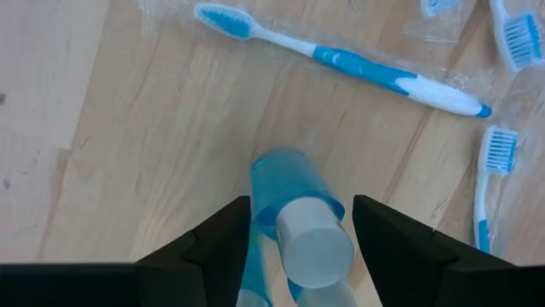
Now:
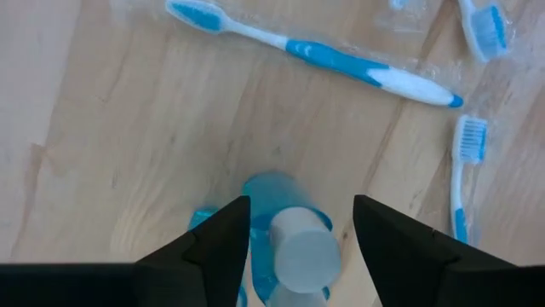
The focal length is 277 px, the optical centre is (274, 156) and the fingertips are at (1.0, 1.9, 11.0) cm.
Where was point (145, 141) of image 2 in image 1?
[169, 145]
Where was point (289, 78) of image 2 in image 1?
[315, 84]
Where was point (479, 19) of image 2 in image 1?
[512, 27]
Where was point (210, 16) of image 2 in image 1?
[239, 23]
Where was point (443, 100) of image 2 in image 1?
[471, 110]
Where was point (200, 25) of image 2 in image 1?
[229, 31]
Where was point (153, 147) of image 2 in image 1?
[177, 152]
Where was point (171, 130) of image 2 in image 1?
[195, 134]
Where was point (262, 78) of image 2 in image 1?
[288, 85]
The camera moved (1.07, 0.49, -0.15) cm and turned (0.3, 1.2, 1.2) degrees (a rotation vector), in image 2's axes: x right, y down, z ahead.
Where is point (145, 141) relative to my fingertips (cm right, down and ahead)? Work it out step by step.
In image 1: (169, 145)
Lens distortion: small
Corrected for the turn = (169, 145) rotated by (-0.3, -1.2, -1.2) degrees = (162, 149)
Disparity in x = 162 − 145 = 17 px
Pixels from centre = 162 − 274 = -112 px
Depth = (focal length × move right − pixels from centre × move ahead) ÷ disparity = (277 × 1.07 − (-112) × (-0.15)) ÷ 17 = (296.39 − 16.8) ÷ 17 = 279.59 ÷ 17 = 16.4 cm
Right of the camera = (x − centre x) × depth ÷ focal length = (145 − 274) × 16.4 ÷ 277 = -7.6 cm
Down from the camera = (y − centre y) × depth ÷ focal length = (141 − 156) × 16.4 ÷ 277 = -0.9 cm
From the fingertips = (right, down, depth) − fingertips = (-7.6, -0.9, 16.4) − (1.0, 1.9, 11.0) = (-8.6, -2.8, 5.4) cm
Between the fingers? no
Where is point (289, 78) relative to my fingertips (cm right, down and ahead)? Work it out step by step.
In image 1: (315, 84)
Lens distortion: small
Corrected for the turn = (315, 84) rotated by (-0.3, -1.2, -1.2) degrees = (308, 85)
Disparity in x = 308 − 289 = 19 px
Pixels from centre = 308 − 274 = 34 px
Depth = (focal length × move right − pixels from centre × move ahead) ÷ disparity = (277 × 1.07 − 34 × (-0.15)) ÷ 19 = (296.39 − (-5.1)) ÷ 19 = 301.49 ÷ 19 = 15.9 cm
Right of the camera = (x − centre x) × depth ÷ focal length = (289 − 274) × 15.9 ÷ 277 = 0.9 cm
Down from the camera = (y − centre y) × depth ÷ focal length = (78 − 156) × 15.9 ÷ 277 = -4.5 cm
From the fingertips = (right, down, depth) − fingertips = (0.9, -4.5, 15.9) − (1.0, 1.9, 11.0) = (-0.1, -6.4, 4.9) cm
Between the fingers? no
